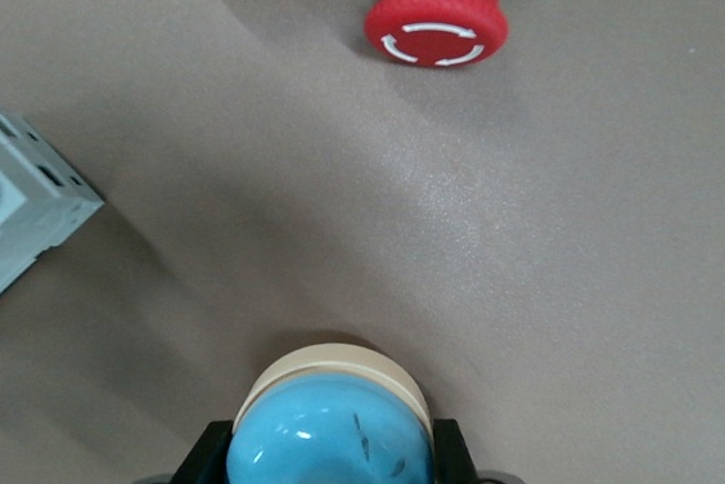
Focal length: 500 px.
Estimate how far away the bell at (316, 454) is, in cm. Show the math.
True size ≈ 5.5 cm
Endpoints: (228, 454), (433, 454)
Apparent size = 433 - 228 = 205 px
Distance from the camera = focal length × true size / apparent size = 500 × 5.5 / 205 = 13.4 cm
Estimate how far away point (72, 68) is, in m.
0.15
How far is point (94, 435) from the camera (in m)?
0.16
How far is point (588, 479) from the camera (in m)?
0.17
